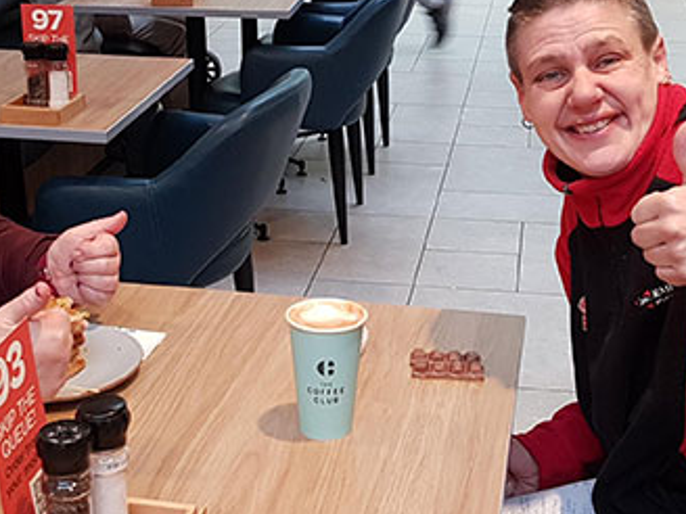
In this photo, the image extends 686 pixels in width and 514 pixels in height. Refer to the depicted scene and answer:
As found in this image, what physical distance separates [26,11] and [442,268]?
176 centimetres

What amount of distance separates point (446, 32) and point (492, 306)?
3.89 meters

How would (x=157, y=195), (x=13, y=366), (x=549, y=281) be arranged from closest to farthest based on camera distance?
(x=13, y=366), (x=157, y=195), (x=549, y=281)

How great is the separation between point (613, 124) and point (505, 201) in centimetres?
330

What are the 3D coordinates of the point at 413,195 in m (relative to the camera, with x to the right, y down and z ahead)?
(0.28, -0.25, 4.91)

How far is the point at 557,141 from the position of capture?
158cm

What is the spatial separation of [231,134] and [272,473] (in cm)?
140

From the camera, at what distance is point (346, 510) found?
1.37m

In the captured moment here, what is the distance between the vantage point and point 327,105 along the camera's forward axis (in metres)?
4.17

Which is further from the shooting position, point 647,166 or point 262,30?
point 262,30

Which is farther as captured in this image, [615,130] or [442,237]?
[442,237]

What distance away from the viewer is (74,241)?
178 centimetres

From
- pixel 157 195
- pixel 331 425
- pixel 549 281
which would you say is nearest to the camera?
pixel 331 425

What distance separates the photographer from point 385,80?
5467 millimetres

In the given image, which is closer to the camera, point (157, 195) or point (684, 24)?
point (157, 195)

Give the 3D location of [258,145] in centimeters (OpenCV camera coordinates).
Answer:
(-20, -26, 281)

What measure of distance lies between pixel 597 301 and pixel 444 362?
22 cm

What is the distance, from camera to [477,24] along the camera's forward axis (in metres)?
8.04

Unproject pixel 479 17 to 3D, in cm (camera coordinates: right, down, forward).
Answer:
(93, -164, 822)

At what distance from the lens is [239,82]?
447cm

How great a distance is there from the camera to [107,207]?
280 cm

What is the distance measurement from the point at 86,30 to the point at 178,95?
1.01 meters

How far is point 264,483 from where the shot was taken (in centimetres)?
142
